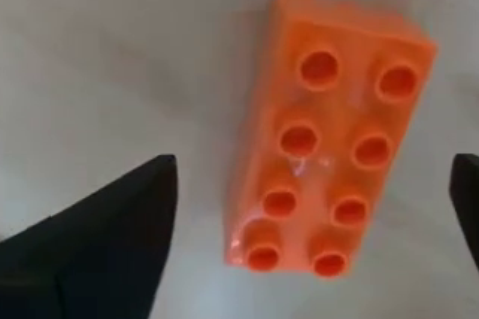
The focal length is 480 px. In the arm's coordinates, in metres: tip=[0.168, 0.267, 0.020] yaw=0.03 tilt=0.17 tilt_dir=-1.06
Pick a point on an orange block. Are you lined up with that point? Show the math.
Orange block: at (329, 136)
Spot straight below the gripper: (314, 170)
Gap right in the picture ≈ 0.001 m
Gap up in the picture ≈ 0.013 m
Picture right, in the arm's axes = (cos(yaw), sin(yaw)) = (cos(0.03), sin(0.03)) = (1.000, 0.030)
Picture up, in the arm's axes = (-sin(yaw), cos(yaw)) = (-0.030, 1.000)
Move = gap right × picture right + gap up × picture up = 0.001 × (1.000, 0.030) + 0.013 × (-0.030, 1.000) = (0.001, 0.013) m
New position = tip + move = (0.168, 0.267) + (0.001, 0.013) = (0.169, 0.280) m
Distance to move = √(0.001² + 0.013²) = 0.013 m
Lined up (within 0.02 m)? 0.013 < 0.02, so yes
